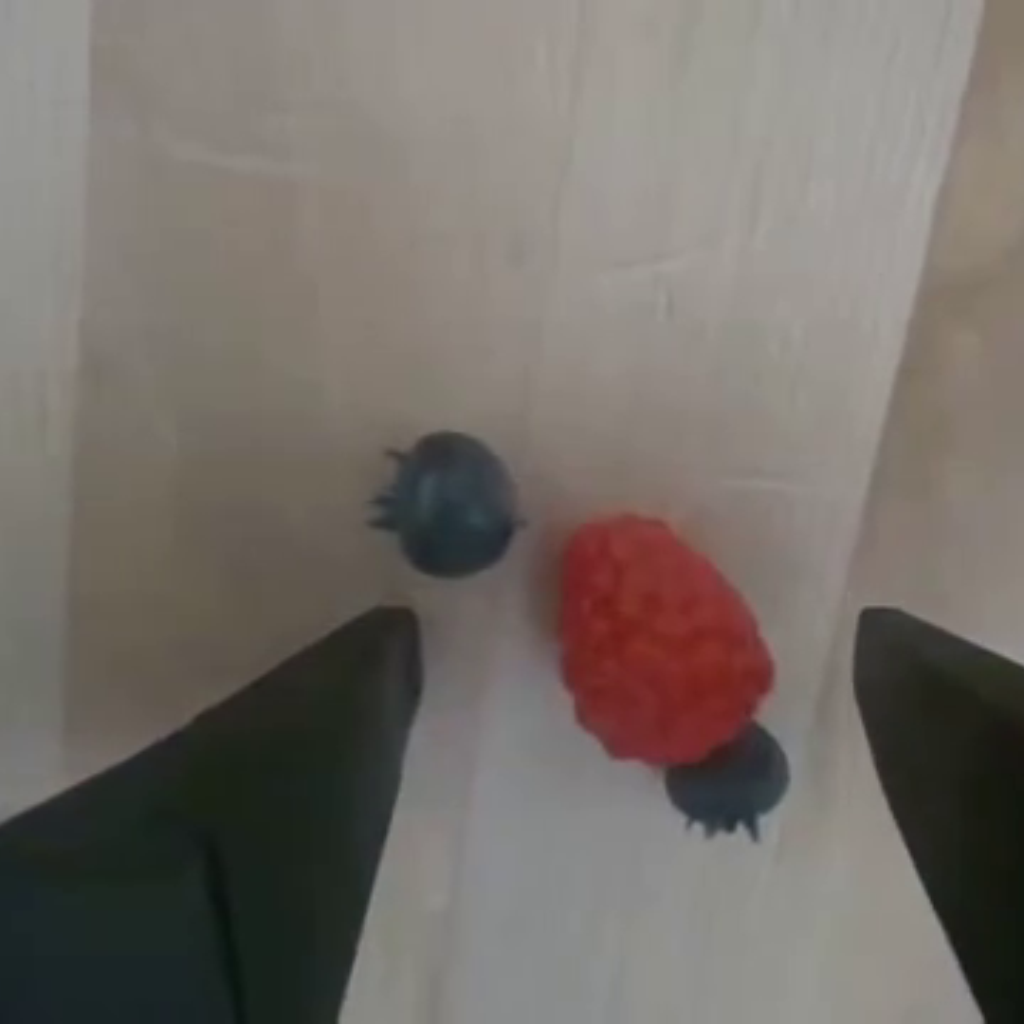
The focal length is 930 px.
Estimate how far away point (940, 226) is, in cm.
11.0
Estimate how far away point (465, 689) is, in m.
0.110
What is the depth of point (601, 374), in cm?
10.4
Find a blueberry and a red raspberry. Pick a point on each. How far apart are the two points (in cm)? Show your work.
Blueberry: pixel (450, 499), depth ≈ 9.4 cm
Red raspberry: pixel (664, 655), depth ≈ 9.8 cm
Offset in the image plane ≈ 2.8 cm
Depth offset = 9.8 - 9.4 = 0.4 cm
Total distance = √(offset in the image plane² + depth offset²) = √(2.8² + 0.4²) = 2.8 cm
